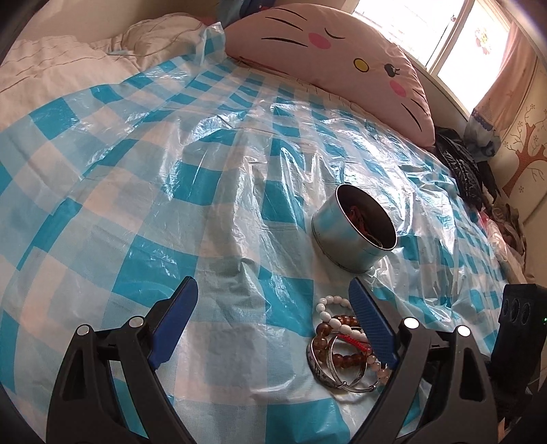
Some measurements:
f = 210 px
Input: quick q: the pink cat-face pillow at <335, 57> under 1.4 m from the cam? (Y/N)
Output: Y
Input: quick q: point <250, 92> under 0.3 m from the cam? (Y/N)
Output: N
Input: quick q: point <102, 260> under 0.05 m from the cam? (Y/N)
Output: N
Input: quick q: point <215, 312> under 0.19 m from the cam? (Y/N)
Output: Y
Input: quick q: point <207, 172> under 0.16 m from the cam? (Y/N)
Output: N
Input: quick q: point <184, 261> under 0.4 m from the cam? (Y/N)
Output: Y
